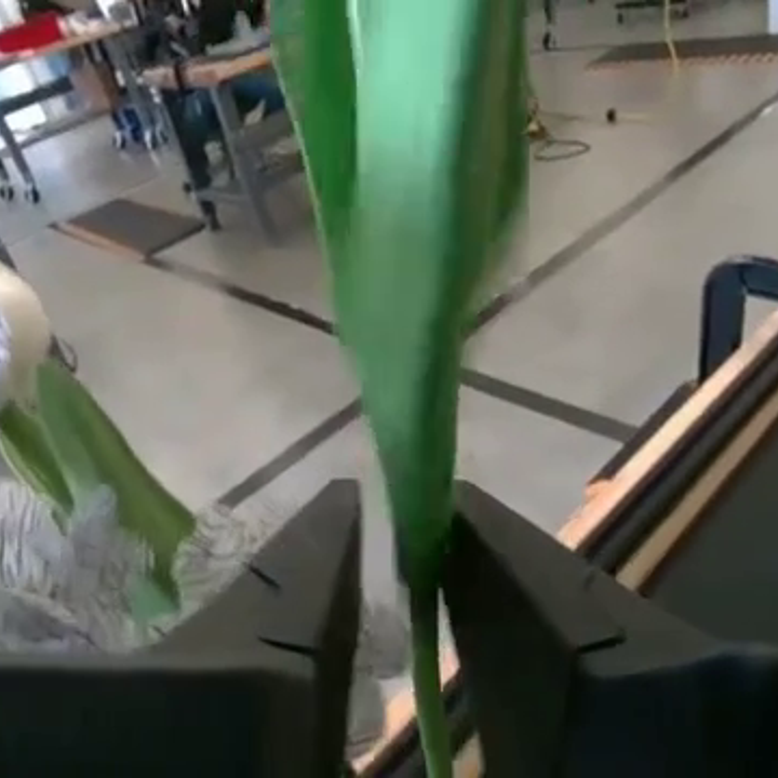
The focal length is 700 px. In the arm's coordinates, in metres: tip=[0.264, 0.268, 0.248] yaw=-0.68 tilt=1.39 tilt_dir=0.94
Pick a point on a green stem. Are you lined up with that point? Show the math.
Green stem: at (403, 325)
Where the gripper would land if lowered vertically: (408, 517)
Gap right in the picture ~ 0.007 m
Gap up in the picture ~ -0.007 m, after correcting for the viewing angle (in raw pixels, the point is above the landing spot)
Picture right, in the arm's axes = (cos(yaw), sin(yaw)) = (cos(-0.68), sin(-0.68)) = (0.778, -0.629)
Picture up, in the arm's axes = (-sin(yaw), cos(yaw)) = (0.629, 0.778)
Move = gap right * picture right + gap up * picture up = 0.007 * (0.778, -0.629) + (-0.007) * (0.629, 0.778) = (0.001, -0.010) m
Goal = tip + move = (0.264, 0.268) + (0.001, -0.010) = (0.265, 0.258) m
Distance to move = sqrt(0.001**2 + (-0.010)**2) = 0.010 m
Lined up (within 0.02 m)? 0.010 < 0.02, so yes
